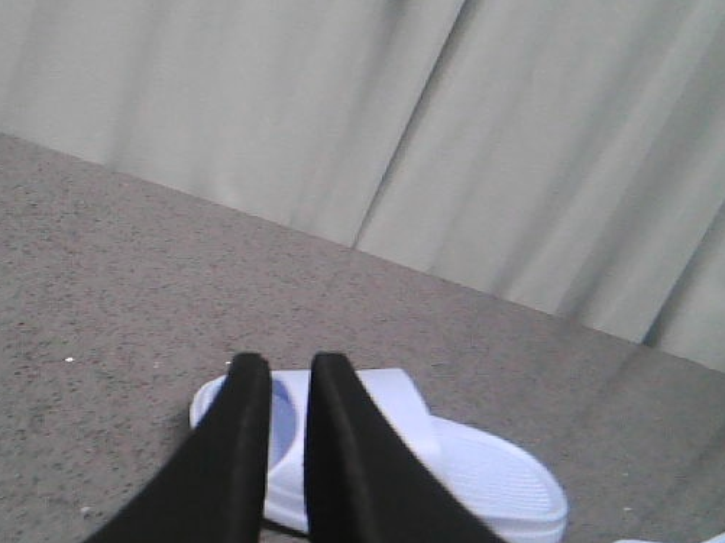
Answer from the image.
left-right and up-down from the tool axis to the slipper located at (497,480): Right 0.121 metres, down 0.223 metres.
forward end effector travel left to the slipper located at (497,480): 0.232 metres.
